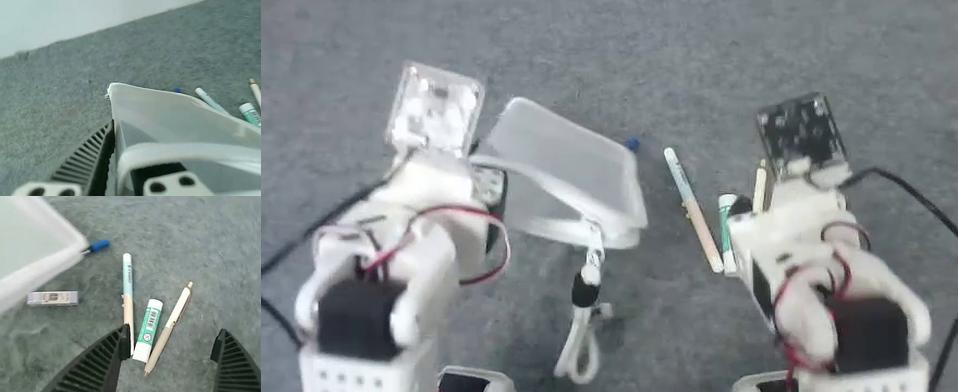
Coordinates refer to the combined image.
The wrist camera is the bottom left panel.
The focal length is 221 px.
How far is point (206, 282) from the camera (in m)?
0.330
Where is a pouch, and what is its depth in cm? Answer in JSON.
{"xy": [23, 252], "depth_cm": 31.4}
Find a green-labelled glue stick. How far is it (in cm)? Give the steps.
Position in the image: (148, 330)
Edge pixels: (139, 361), (157, 300)
Apparent size = √((157 − 139)² + (361 − 300)²) = 64 px
Physical size ≈ 8.4 cm
Depth = focal length × physical size ÷ apparent size = 221 × 8.4 ÷ 64 = 29.0 cm
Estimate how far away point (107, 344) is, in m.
0.115
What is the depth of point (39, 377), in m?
0.264
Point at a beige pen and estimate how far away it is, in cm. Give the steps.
Position in the image: (175, 318)
Edge pixels: (145, 375), (192, 282)
Apparent size = √((192 − 145)² + (375 − 282)²) = 104 px
Physical size ≈ 14.4 cm
Depth = focal length × physical size ÷ apparent size = 221 × 14.4 ÷ 104 = 30.6 cm
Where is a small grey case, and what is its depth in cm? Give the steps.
Position in the image: (53, 298)
Edge pixels: (27, 298), (78, 298)
Apparent size = 78 − 27 = 51 px
Physical size ≈ 6.6 cm
Depth = focal length × physical size ÷ apparent size = 221 × 6.6 ÷ 51 = 28.6 cm
